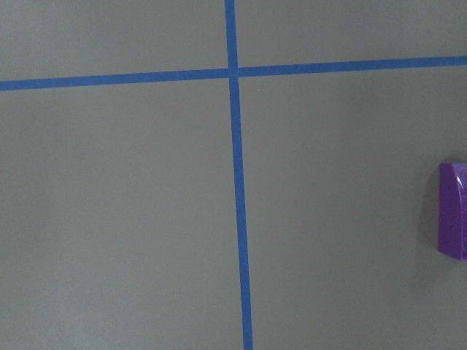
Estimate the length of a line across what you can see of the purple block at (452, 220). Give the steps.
True span ≈ 9.2 cm
Endpoints: (452, 163), (452, 257)
Span in the image = 257 - 163 = 94 px
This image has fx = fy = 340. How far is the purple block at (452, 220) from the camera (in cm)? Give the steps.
Distance = focal length × true span / span in the image = 340 × 9.2 / 94 = 33.3 cm
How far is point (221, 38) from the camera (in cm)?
34.8
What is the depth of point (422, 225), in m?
0.356
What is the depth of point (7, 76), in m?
0.350
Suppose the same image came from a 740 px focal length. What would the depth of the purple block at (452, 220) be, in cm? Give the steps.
Distance = focal length × true span / span in the image = 740 × 9.2 / 94 = 72.4 cm
